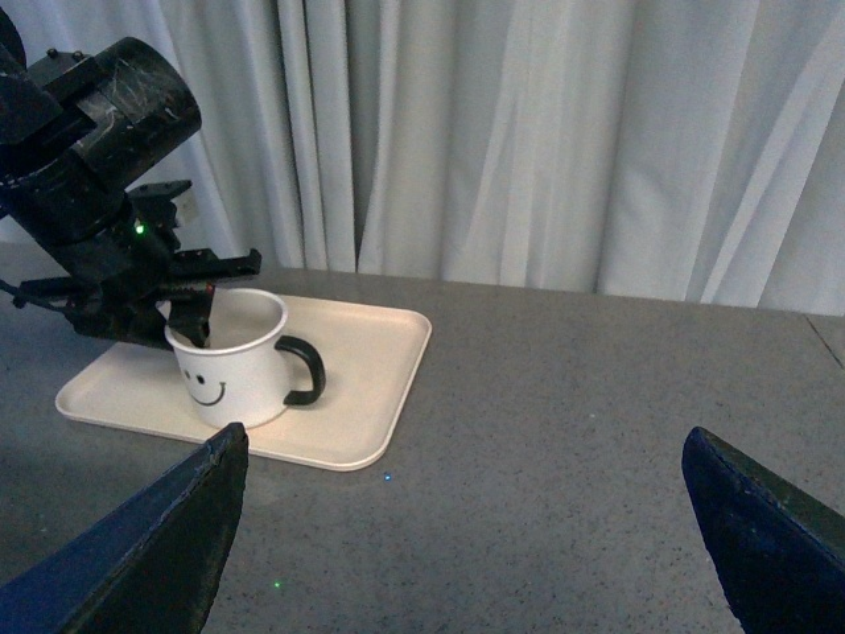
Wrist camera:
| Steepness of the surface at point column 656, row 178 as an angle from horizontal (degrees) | 82 |
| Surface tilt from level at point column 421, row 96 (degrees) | 83 |
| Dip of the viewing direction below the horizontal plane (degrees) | 31 |
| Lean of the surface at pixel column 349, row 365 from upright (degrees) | 89 |
